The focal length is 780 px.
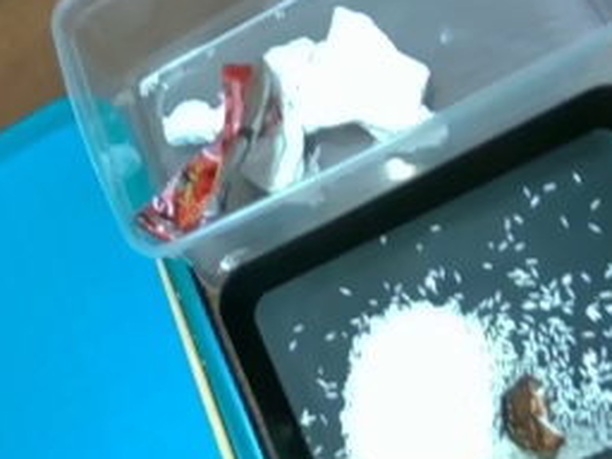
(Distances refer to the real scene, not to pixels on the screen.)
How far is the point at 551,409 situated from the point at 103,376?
0.279 m

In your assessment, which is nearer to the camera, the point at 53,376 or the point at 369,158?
the point at 369,158

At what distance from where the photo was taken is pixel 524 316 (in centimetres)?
45.4

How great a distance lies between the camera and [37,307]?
0.531 metres

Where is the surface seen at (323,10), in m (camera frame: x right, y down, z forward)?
(0.011, -0.150, 0.541)

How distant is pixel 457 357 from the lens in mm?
456

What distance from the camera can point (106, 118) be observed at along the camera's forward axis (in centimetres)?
49.7

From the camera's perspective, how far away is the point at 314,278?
491mm

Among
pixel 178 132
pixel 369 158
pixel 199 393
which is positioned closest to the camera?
pixel 369 158

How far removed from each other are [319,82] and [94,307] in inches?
8.37

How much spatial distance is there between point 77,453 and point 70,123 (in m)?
0.236

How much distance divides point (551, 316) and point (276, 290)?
6.49 inches

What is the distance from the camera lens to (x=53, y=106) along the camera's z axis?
557 millimetres

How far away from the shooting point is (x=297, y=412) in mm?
469

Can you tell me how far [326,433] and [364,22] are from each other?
25.9cm

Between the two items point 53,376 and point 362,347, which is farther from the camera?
point 53,376

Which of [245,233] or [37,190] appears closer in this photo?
[245,233]

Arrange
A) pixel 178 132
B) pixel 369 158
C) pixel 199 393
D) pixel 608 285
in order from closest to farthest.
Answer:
1. pixel 369 158
2. pixel 608 285
3. pixel 199 393
4. pixel 178 132

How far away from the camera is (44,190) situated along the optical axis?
557 mm

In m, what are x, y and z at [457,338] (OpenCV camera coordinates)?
(0.088, 0.064, 0.460)

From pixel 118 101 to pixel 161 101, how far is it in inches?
1.19

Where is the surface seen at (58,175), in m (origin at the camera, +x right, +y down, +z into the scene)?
(-0.181, -0.039, 0.557)

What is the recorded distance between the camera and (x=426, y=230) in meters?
0.482
